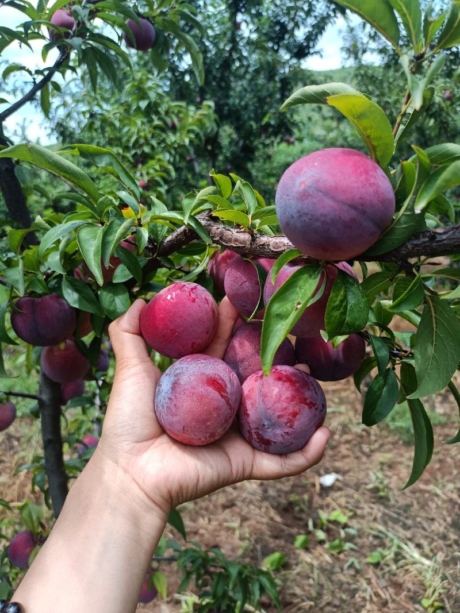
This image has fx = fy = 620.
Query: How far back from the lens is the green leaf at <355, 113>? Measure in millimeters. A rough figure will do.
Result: 334 millimetres
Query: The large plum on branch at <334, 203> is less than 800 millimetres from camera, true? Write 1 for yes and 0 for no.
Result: 1
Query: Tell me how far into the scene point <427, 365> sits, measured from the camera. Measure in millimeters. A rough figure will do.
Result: 378 millimetres
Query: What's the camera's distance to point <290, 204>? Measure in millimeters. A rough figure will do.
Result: 337 millimetres
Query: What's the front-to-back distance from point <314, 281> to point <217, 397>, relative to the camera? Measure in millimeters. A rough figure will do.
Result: 100 millimetres
